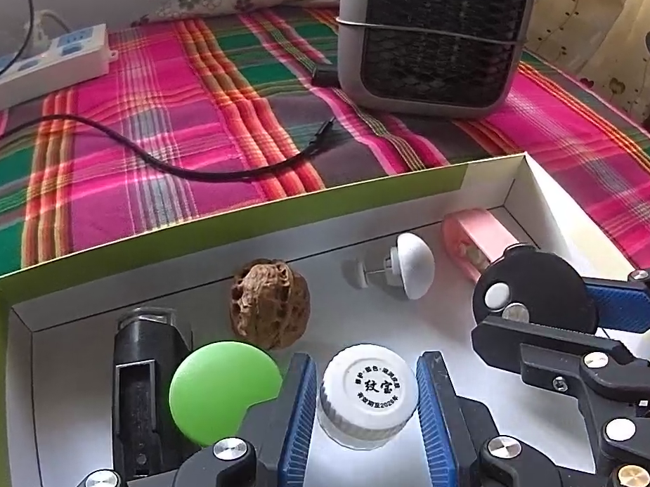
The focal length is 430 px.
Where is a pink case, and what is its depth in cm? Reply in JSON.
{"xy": [476, 244], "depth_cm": 17.2}
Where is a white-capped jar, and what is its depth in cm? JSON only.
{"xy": [363, 395], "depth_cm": 10.9}
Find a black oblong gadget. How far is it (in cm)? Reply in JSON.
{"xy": [147, 395], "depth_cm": 11.3}
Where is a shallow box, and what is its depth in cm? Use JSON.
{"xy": [13, 339], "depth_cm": 11.9}
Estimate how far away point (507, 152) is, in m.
0.26
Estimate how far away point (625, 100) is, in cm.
74.6
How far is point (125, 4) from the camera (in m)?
0.36
